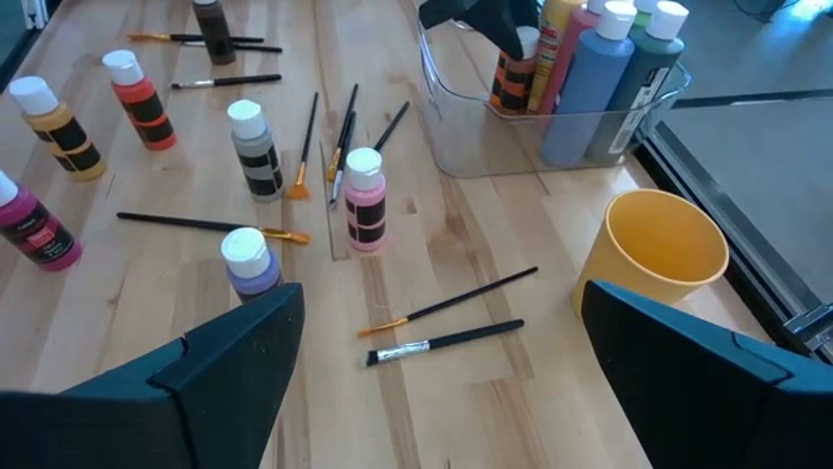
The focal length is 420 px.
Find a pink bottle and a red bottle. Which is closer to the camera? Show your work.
Pink bottle: at (366, 190), depth ≈ 33.0 cm
Red bottle: at (134, 89), depth ≈ 39.9 cm
Depths: 33.0 < 39.9
Closer to the camera: pink bottle
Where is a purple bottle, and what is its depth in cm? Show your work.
Location: (253, 266)
Endpoints: (227, 272), (271, 250)
Apparent span = sqrt((271 - 227)^2 + (272 - 250)^2) = 49 px
Physical span ≈ 3.0 cm
Depth = focal length * physical span / apparent span = 420 * 3.0 / 49 = 25.7 cm
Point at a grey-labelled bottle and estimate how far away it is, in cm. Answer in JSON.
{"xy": [253, 141], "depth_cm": 36.2}
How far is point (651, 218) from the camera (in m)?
0.319
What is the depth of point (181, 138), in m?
0.466
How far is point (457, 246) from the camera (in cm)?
39.8
